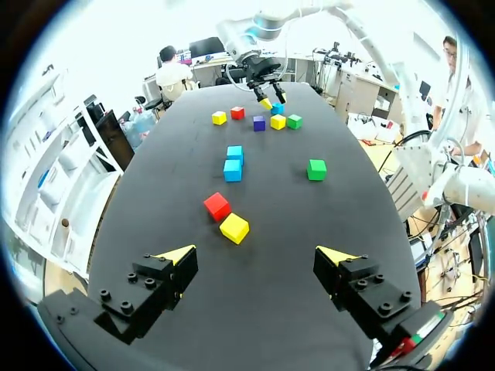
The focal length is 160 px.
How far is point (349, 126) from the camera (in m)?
1.615
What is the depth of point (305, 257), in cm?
22.4
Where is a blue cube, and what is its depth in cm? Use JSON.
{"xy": [233, 168], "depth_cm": 30.2}
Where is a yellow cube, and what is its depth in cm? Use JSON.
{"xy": [234, 227], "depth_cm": 22.9}
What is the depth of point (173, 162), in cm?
36.5
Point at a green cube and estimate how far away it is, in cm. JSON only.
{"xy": [317, 168], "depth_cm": 29.5}
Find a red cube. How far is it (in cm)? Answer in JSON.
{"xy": [217, 205], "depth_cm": 25.6}
